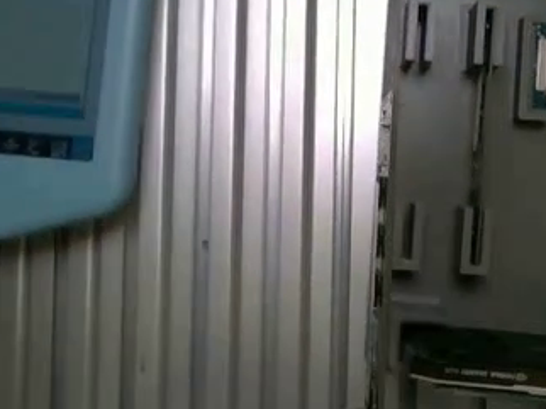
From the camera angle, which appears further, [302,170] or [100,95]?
[302,170]

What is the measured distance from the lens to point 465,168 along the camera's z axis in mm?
365

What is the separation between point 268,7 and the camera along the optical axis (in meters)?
0.382

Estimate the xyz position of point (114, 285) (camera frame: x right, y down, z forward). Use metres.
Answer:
(-0.090, 0.046, 0.390)

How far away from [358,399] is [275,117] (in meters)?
0.167

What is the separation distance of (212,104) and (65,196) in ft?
0.313

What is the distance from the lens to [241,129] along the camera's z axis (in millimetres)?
387

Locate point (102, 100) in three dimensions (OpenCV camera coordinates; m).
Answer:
(-0.088, -0.054, 0.352)

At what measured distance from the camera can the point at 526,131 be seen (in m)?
0.362

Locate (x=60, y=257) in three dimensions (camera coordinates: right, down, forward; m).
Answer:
(-0.122, 0.030, 0.396)

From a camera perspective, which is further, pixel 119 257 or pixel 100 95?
pixel 119 257

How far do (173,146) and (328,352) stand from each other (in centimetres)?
14.6

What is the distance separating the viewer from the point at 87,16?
14.05 inches

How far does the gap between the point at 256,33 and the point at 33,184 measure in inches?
5.78

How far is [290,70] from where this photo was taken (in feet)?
1.248

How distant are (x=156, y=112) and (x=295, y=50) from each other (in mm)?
87

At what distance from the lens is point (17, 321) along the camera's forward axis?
395 millimetres

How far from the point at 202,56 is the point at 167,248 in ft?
0.368

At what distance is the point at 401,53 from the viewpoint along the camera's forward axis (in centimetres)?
36.2

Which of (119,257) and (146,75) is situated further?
(119,257)

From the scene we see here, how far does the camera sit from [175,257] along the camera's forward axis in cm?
38.6
